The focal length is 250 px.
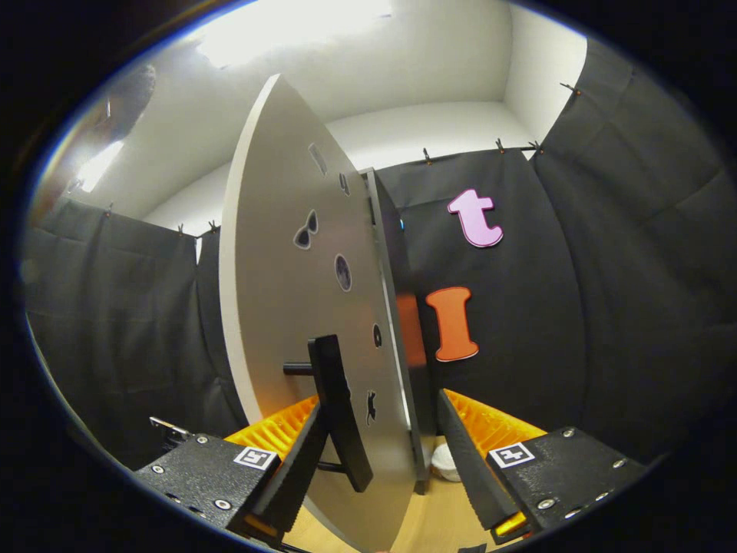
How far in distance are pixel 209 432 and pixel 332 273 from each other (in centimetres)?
125.8

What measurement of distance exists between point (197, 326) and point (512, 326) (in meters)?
1.22

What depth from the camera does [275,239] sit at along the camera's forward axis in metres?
0.15

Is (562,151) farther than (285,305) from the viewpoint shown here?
Yes

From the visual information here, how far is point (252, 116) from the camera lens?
0.14 meters

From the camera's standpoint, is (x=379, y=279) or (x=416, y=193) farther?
(x=416, y=193)

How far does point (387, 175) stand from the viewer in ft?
2.40

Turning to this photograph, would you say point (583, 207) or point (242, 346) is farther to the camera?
point (583, 207)

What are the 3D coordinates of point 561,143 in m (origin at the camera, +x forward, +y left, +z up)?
(0.445, -0.554, 0.454)

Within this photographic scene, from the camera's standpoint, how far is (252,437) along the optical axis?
0.08 metres

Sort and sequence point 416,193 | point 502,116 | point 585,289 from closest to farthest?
point 585,289 → point 416,193 → point 502,116

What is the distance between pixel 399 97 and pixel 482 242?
1188 mm

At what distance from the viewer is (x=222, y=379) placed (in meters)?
0.82

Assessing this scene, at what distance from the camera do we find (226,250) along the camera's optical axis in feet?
0.39

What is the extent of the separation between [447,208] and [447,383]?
1.811 ft

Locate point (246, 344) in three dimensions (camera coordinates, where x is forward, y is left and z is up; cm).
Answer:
(11.1, 6.3, -3.9)

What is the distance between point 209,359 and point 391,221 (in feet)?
3.29

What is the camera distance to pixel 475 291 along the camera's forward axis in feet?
1.95

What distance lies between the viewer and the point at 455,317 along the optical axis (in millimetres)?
600

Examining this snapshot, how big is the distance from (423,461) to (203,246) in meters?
1.34

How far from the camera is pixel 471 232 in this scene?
2.025 feet

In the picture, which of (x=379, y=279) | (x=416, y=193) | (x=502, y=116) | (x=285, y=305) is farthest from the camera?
(x=502, y=116)

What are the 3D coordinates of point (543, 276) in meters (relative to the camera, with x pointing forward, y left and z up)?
(0.532, -0.464, 0.002)
